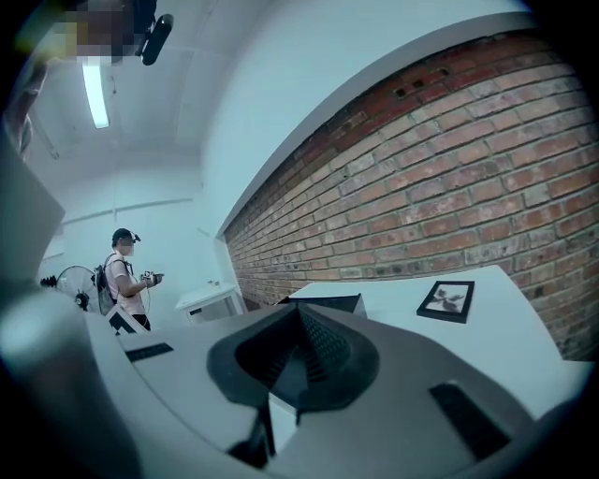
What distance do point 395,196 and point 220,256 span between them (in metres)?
2.154

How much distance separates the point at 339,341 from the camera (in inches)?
2.49

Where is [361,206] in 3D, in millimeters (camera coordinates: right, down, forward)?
(230, -117, 506)

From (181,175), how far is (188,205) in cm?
57.7

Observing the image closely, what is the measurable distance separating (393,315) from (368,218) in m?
0.339

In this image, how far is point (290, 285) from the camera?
94.1 cm

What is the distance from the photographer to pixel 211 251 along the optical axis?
188.5 centimetres

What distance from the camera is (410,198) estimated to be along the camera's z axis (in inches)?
14.90

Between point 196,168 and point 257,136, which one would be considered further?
point 196,168

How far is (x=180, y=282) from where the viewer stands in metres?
1.540

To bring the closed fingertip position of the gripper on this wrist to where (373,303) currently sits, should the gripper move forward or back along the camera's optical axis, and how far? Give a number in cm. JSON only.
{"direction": "forward", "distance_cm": 26.3}

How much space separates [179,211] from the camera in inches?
67.89

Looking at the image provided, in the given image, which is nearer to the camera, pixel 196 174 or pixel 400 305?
pixel 400 305

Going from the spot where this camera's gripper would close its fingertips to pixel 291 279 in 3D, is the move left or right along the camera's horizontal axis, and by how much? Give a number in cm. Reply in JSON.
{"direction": "left", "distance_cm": 5.7}

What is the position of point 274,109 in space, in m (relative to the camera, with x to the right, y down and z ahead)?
(-0.126, -0.610, 0.536)

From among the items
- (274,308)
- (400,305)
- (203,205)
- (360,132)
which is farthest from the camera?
(203,205)

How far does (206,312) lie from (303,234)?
6.231ft

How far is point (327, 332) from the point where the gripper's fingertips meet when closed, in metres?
0.041

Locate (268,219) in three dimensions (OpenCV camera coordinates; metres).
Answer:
(-0.235, -0.127, 0.989)

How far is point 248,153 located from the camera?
76.7cm

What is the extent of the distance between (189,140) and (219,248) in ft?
6.321

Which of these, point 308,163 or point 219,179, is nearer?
point 308,163

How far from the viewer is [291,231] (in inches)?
32.56

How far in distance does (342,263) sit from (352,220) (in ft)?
0.655

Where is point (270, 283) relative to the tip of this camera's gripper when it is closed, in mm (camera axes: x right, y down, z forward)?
(-259, 349, 1056)

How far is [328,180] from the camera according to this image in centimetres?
58.6

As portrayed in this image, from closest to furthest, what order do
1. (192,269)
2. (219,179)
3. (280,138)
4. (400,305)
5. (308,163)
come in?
1. (400,305)
2. (280,138)
3. (308,163)
4. (219,179)
5. (192,269)
